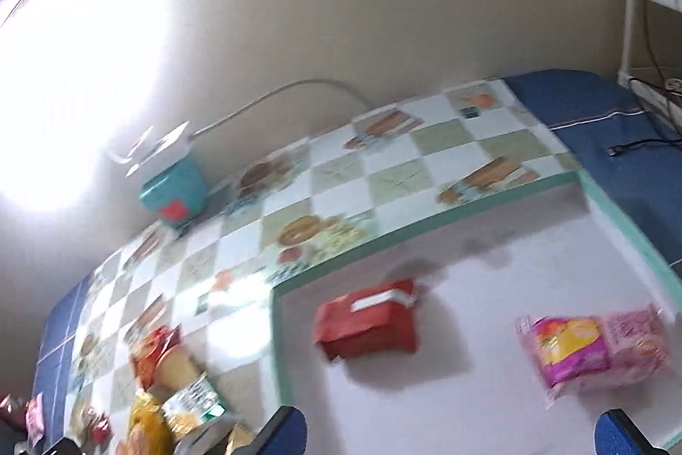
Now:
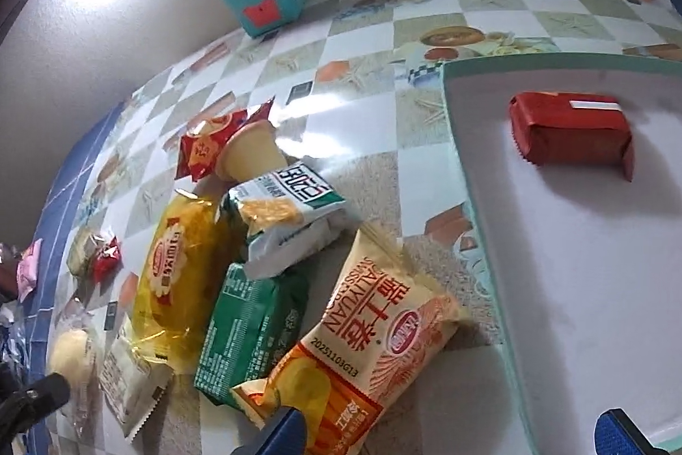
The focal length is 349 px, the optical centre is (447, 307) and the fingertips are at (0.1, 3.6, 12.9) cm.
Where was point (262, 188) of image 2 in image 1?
[180, 403]
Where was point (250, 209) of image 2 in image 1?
[175, 420]
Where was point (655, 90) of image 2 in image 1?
[462, 235]
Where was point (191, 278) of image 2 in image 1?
out of view
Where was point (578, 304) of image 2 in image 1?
out of view
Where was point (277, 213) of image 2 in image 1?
[188, 425]
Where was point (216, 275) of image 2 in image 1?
out of view
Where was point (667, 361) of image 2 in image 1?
out of view
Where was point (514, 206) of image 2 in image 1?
[326, 399]
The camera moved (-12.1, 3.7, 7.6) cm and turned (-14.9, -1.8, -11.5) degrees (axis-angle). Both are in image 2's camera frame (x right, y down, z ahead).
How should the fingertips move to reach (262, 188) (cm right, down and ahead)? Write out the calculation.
Match in image 1: (180, 403)
Lens distortion: too large to triangulate
Depth ≈ 15.2 cm
Right of the camera ≈ -9.4 cm
Down from the camera ≈ -6.1 cm
Offset = (right, down, depth) - fingertips = (-9.4, -6.1, 15.2) - (0.1, 3.6, 12.9) = (-9.5, -9.7, 2.3) cm
Would closing now pinch that exact spot? no
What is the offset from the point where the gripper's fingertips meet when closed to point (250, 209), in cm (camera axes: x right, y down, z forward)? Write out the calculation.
Match in image 1: (175, 420)
Lens distortion: too large to triangulate
Depth ≈ 13.7 cm
Right of the camera ≈ -9.0 cm
Down from the camera ≈ -4.5 cm
Offset = (right, down, depth) - fingertips = (-9.0, -4.5, 13.7) - (0.1, 3.6, 12.9) = (-9.1, -8.1, 0.8) cm
Would closing now pinch that exact spot? no
